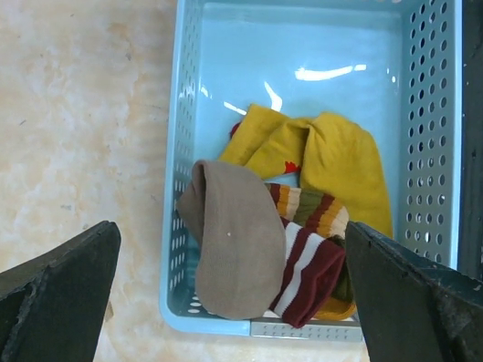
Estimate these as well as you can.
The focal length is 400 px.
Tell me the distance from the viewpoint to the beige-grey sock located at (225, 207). 26.4 centimetres, roughly.
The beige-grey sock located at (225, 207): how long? 11.2 centimetres.
